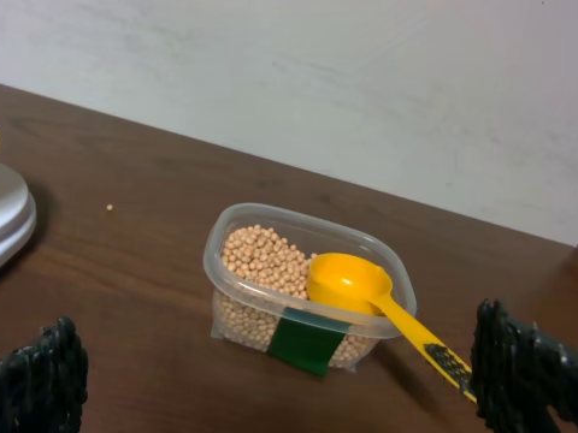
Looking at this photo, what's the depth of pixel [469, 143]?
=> 60.0 centimetres
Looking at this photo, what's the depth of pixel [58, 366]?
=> 7.8 centimetres
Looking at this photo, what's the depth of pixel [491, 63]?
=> 54.3 centimetres
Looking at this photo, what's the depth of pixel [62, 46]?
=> 53.4 centimetres
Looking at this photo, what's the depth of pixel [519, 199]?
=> 64.5 centimetres
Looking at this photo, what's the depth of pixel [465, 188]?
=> 63.7 centimetres
